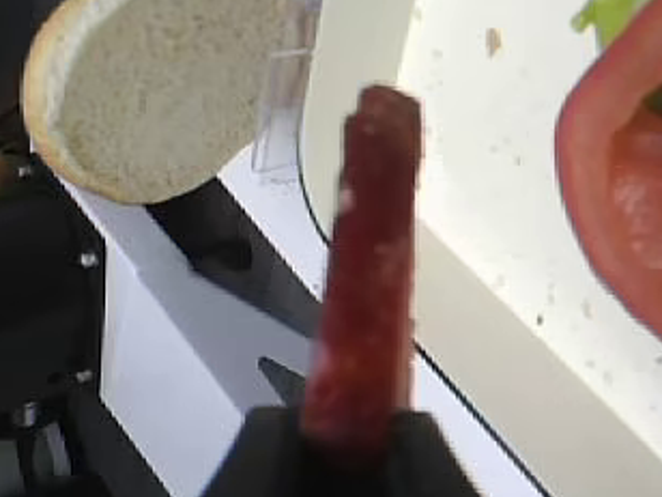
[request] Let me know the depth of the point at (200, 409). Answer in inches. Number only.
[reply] 18.5
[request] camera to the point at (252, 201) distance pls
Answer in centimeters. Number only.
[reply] 38.7
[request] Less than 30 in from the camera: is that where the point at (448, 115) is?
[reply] Yes
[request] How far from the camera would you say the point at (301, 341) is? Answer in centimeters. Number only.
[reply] 48.3
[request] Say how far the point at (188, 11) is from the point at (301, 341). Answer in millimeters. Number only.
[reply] 227
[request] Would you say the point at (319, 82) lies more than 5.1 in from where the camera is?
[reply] Yes
